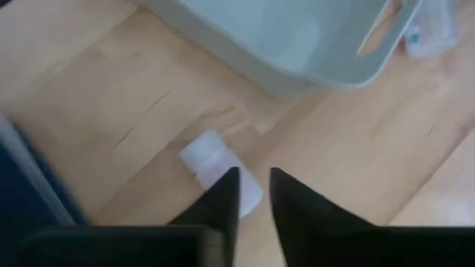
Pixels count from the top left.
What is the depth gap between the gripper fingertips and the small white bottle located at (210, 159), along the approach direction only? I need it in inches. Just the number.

2.6

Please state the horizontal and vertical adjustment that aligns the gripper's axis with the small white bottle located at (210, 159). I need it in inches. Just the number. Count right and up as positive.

-1.2, -1.0

